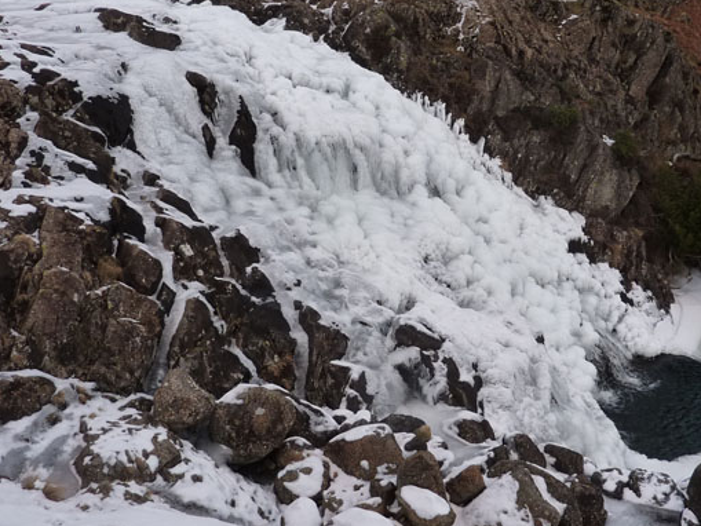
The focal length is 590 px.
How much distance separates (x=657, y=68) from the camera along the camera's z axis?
932 inches

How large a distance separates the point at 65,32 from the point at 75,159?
5.77m

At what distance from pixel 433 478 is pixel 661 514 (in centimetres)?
467

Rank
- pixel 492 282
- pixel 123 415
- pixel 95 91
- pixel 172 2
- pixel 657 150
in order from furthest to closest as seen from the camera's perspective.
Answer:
pixel 657 150, pixel 172 2, pixel 492 282, pixel 95 91, pixel 123 415

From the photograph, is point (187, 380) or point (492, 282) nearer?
point (187, 380)

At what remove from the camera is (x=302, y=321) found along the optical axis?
11.8 meters

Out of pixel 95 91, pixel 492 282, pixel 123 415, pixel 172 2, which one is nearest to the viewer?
pixel 123 415

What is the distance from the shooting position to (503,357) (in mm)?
13259

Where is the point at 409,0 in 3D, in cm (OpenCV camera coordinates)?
(214, -940, 2066)

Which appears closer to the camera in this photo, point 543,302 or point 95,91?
point 95,91

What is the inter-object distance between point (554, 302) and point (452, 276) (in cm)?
353

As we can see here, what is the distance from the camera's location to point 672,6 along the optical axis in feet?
100

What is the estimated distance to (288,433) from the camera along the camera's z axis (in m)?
9.06

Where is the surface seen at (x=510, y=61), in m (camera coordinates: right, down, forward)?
(5.62, -7.09, 20.00)

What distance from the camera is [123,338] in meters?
9.37

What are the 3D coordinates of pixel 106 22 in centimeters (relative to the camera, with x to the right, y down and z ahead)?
(-614, -614, 1558)

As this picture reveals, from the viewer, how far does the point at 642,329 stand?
1800 cm

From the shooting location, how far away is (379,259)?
13.7m

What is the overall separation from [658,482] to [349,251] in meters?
7.67

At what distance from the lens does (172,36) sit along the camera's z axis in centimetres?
1534

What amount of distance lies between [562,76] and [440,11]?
16.9ft

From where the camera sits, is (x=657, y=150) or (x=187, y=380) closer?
(x=187, y=380)

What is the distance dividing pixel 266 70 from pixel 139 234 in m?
6.88
